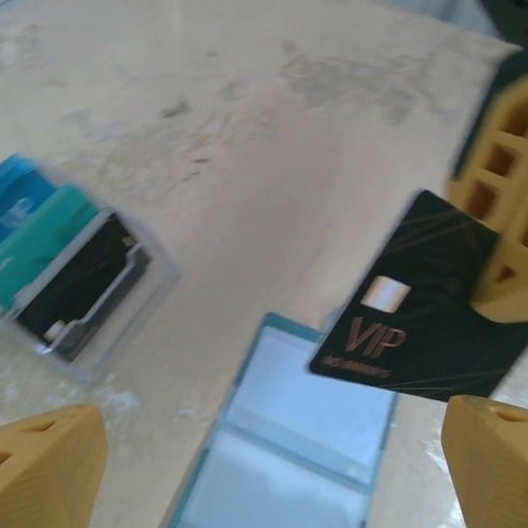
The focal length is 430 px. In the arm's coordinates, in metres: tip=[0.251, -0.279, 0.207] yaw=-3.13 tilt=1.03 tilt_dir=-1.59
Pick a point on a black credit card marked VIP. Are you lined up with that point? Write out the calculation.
Black credit card marked VIP: pixel (419, 303)
Going straight down, the gripper lands at: (255, 493)
Error right in the image ≈ 0.041 m
Error up in the image ≈ 0.032 m
Image right, in the arm's axes = (cos(yaw), sin(yaw)) = (cos(-3.13), sin(-3.13)) = (-1.000, -0.012)
Image up, in the arm's axes = (-sin(yaw), cos(yaw)) = (0.012, -1.000)
Move = error right · image right + error up · image up = 0.041 · (-1.000, -0.012) + 0.032 · (0.012, -1.000) = (-0.041, -0.032) m
Target = tip + move = (0.251, -0.279) + (-0.041, -0.032) = (0.210, -0.311) m
Distance to move = √((-0.041)² + (-0.032)²) = 0.052 m
Lined up (within 0.02 m)? 0.052 ≥ 0.02, so no
